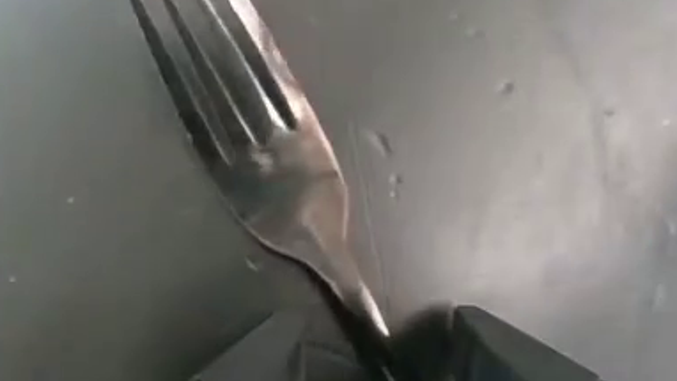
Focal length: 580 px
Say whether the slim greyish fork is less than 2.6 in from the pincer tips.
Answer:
yes
